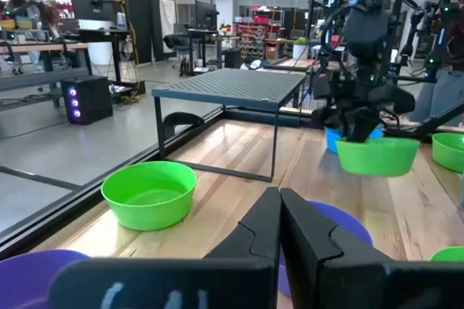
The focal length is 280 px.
- the purple bowl at <13, 283> side-to-side offset from the fingertips: Left by 21.9 cm.
- sideways move to the green bowl at <147, 190>: Left by 17.4 cm.
- Up/down (gripper camera) from the gripper's centerline to the purple bowl at <13, 283>: Down.
- gripper approach distance the green bowl at <147, 190>: 27.8 cm.
